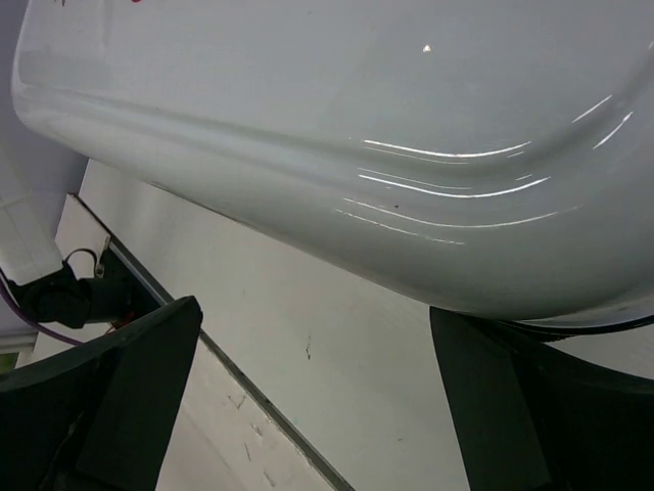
### Work out how far the point at (44, 174) is from the camera's viewpoint.
693 mm

### I'd like the distance from the camera to the point at (106, 442).
86 mm

### How much more distant than the point at (82, 457) is the point at (118, 262)?
525 mm

### distance from the point at (118, 262) to the point at (44, 174)?
248 mm

### how far between the point at (410, 422) and the point at (106, 442)
282 mm

### The point at (142, 251) is less than 800 mm from camera, true?
yes

